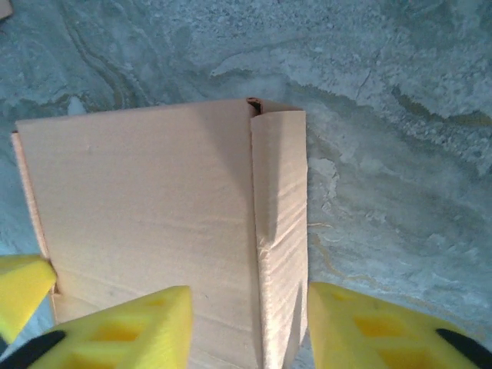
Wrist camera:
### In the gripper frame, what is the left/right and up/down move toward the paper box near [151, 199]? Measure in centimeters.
4.0 cm to the left / 1.4 cm up.

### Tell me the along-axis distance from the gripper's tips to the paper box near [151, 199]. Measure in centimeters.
About 3.9 cm.

